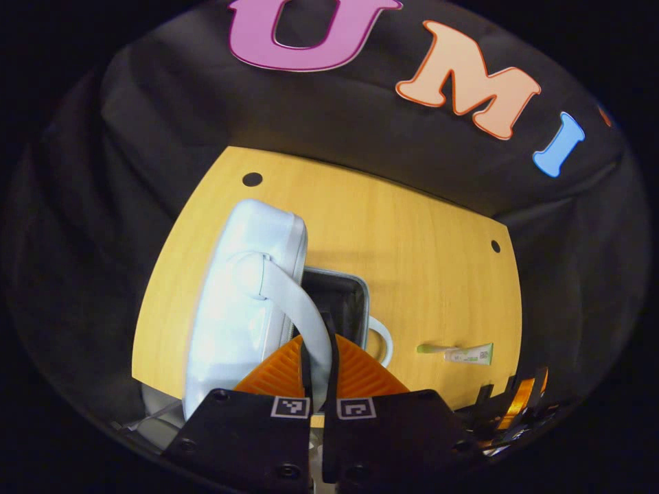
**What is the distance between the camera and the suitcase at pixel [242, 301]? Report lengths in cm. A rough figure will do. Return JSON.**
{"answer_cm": 13}

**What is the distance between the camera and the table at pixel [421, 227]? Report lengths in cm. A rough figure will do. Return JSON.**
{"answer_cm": 58}

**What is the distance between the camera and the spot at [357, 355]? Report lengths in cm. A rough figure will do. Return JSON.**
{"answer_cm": 11}

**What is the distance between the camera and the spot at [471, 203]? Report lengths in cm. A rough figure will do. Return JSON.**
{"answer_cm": 64}

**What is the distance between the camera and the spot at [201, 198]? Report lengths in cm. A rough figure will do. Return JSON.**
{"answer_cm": 46}

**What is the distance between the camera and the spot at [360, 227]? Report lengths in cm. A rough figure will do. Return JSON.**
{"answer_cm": 53}

